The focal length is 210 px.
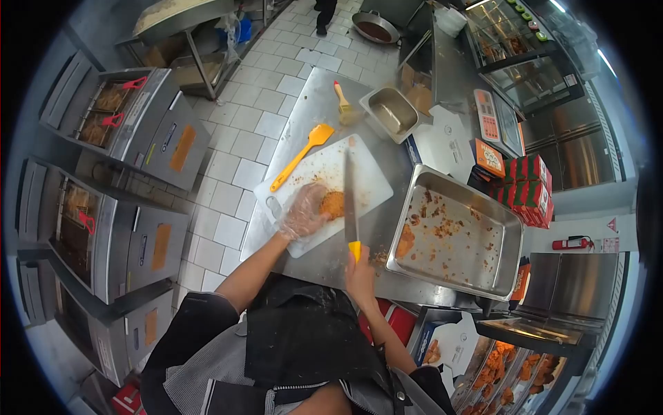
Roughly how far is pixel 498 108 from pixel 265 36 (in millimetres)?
1793

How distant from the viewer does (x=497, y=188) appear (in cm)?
67.4

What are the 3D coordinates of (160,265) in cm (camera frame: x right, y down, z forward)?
(-81.7, 24.7, 77.6)

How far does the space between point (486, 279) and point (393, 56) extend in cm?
197.3

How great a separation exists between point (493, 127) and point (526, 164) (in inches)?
10.27

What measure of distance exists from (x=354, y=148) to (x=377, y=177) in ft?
0.369

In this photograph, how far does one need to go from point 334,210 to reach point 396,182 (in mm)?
244

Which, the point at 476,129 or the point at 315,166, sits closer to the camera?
the point at 315,166

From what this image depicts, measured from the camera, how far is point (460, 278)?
61.2 cm

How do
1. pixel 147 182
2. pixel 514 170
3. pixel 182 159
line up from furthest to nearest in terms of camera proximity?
pixel 147 182 → pixel 182 159 → pixel 514 170

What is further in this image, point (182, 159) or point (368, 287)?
point (182, 159)

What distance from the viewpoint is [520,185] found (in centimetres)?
54.3

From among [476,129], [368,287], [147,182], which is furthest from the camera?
[147,182]

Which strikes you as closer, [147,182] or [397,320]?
[397,320]

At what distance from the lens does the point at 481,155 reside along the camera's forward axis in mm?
599

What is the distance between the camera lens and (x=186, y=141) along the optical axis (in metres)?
0.856

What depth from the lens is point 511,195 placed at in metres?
0.574

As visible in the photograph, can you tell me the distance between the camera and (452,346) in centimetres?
57.0

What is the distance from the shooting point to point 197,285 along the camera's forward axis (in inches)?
45.09

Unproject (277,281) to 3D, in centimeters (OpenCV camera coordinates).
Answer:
(-13.8, 18.4, 55.5)

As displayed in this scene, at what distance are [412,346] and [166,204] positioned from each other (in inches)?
62.41

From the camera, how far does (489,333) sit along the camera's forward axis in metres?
0.470

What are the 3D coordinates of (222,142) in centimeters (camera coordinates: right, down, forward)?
(-70.8, -48.3, 125.3)
